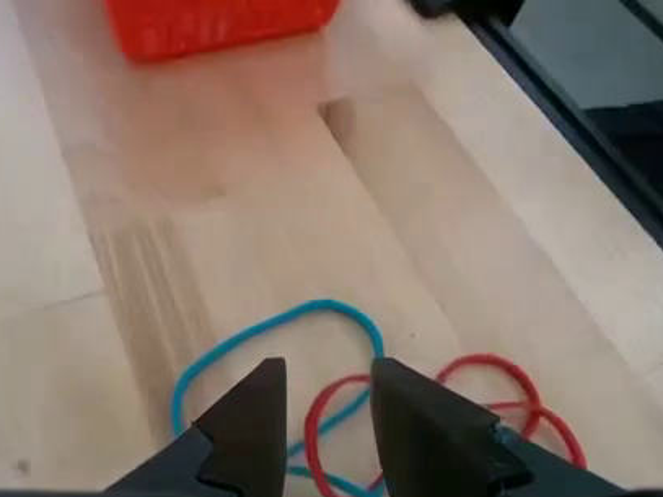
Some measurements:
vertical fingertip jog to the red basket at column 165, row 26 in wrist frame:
82 millimeters up
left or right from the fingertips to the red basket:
left
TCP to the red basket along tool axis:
111 millimeters
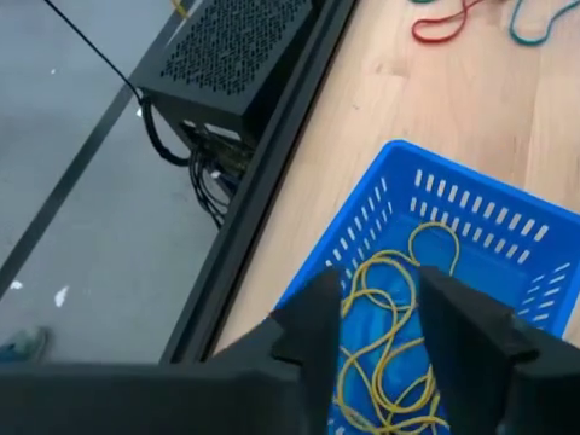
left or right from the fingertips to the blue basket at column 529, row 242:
right
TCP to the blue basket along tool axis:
95 millimeters
